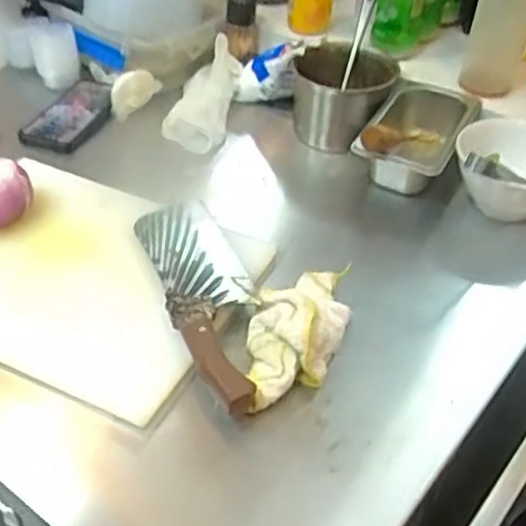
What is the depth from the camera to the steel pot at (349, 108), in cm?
92.4
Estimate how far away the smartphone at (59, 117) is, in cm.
94.9
